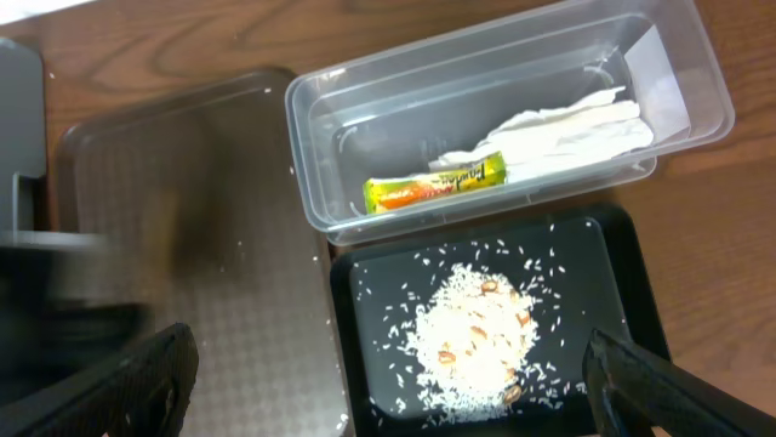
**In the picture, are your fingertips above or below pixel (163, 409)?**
above

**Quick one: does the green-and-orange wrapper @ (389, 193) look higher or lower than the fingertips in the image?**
higher

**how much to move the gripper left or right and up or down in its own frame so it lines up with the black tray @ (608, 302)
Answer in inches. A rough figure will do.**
8in to the right and 6in down

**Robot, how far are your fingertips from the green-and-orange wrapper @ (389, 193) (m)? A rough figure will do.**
0.28m

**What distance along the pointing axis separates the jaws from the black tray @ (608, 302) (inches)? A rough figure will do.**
9in

